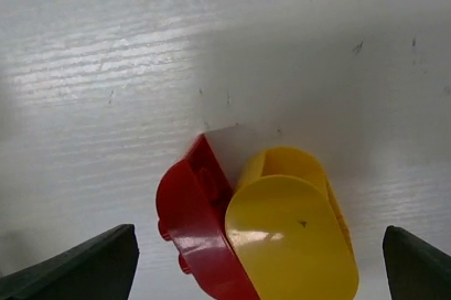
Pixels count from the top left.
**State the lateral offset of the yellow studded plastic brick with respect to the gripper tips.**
Maybe 0.4 in to the right.

